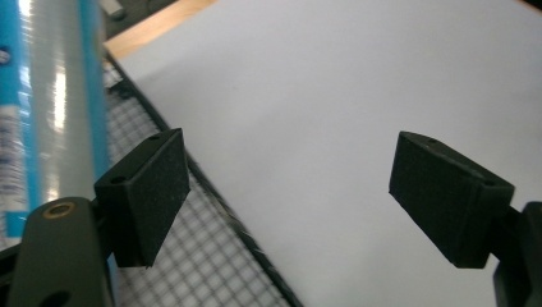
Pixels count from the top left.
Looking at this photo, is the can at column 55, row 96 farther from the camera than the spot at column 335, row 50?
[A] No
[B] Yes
[A]
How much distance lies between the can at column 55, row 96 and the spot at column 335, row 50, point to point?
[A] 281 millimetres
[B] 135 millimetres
[A]
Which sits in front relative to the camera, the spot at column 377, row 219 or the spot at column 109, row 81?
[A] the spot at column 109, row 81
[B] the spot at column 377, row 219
[B]
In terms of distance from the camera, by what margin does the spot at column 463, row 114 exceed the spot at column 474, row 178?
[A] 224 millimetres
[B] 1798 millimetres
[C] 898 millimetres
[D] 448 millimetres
[A]
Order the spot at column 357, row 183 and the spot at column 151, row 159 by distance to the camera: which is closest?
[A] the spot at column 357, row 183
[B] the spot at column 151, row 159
[B]
